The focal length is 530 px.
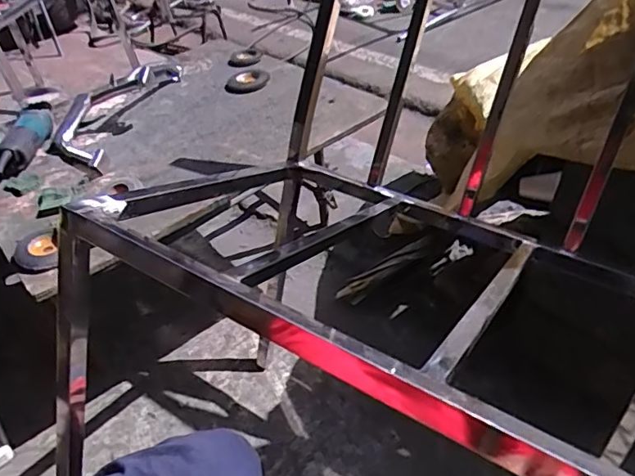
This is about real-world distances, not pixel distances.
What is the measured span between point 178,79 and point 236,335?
24.95 inches

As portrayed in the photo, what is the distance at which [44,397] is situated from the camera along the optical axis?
1.136 meters

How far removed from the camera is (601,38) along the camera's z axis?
735 mm

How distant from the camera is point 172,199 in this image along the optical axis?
26.29 inches

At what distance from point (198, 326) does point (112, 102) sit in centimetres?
57.2

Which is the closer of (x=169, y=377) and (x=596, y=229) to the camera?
(x=596, y=229)

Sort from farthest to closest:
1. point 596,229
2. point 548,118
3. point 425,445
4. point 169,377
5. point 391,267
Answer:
point 391,267
point 169,377
point 425,445
point 596,229
point 548,118

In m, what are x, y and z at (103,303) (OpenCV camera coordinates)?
(-0.529, 0.163, 1.275)

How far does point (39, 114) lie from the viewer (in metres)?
1.091

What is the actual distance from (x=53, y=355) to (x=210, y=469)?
3.190 feet

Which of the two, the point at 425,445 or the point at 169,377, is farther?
the point at 169,377

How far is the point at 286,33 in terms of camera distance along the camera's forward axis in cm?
276.4

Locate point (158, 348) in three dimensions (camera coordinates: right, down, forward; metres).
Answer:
(-0.351, 0.242, 1.144)

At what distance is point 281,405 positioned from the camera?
1.045m

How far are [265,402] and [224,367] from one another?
126 mm

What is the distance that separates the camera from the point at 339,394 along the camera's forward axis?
41.69 inches

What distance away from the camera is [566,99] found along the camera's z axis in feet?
2.566

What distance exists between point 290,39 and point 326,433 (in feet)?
7.443

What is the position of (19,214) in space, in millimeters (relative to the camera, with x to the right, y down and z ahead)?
(-530, -42, 906)

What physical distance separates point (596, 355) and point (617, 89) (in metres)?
0.486

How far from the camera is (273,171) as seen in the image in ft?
2.814

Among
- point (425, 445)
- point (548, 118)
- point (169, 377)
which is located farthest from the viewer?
point (169, 377)

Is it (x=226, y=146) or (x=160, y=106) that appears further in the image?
(x=160, y=106)
